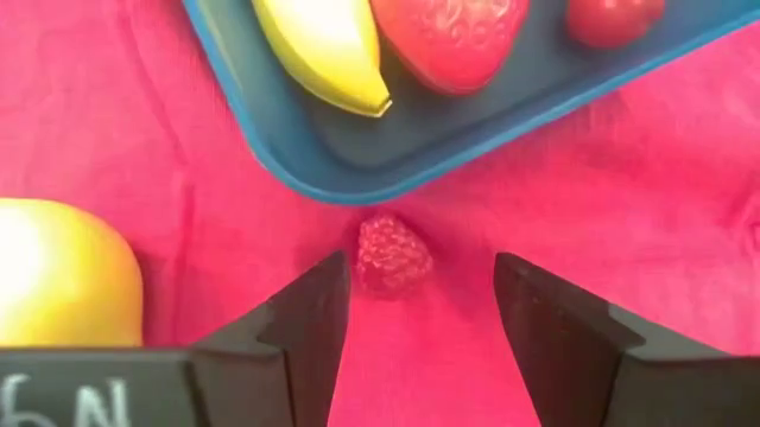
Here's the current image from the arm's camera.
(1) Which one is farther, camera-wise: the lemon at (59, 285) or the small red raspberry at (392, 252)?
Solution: Comparing how far the lemon at (59, 285) and the small red raspberry at (392, 252) are from the camera, the farther is the small red raspberry.
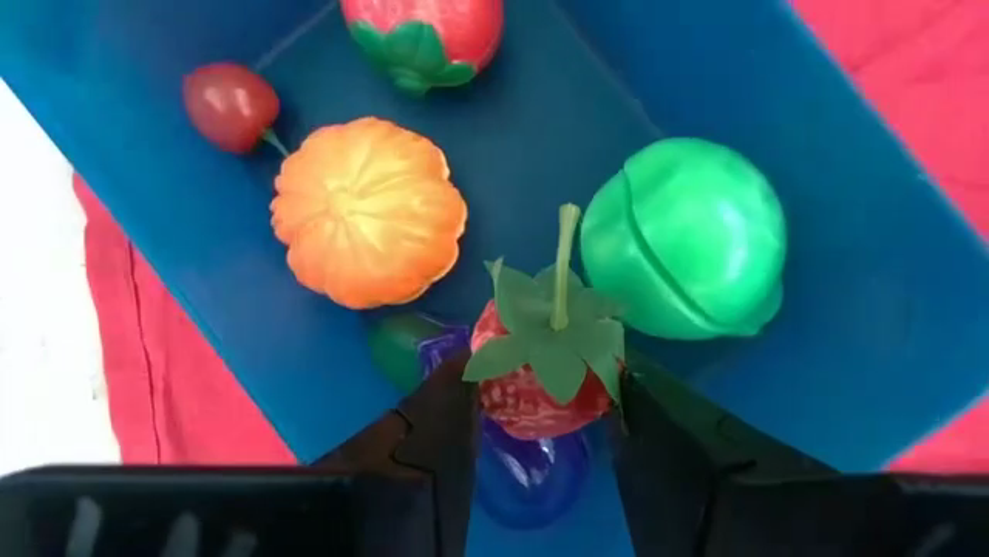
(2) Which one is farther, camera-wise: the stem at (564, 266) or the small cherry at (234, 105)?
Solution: Comparing how far the stem at (564, 266) and the small cherry at (234, 105) are from the camera, the farther is the small cherry.
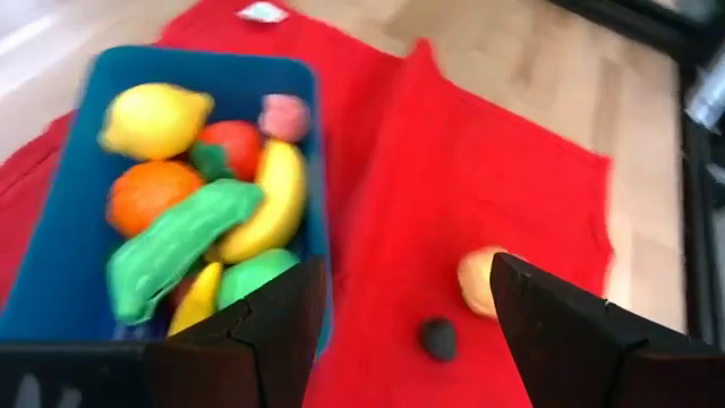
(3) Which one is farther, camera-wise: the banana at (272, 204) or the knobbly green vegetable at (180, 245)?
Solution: Comparing how far the banana at (272, 204) and the knobbly green vegetable at (180, 245) are from the camera, the farther is the banana.
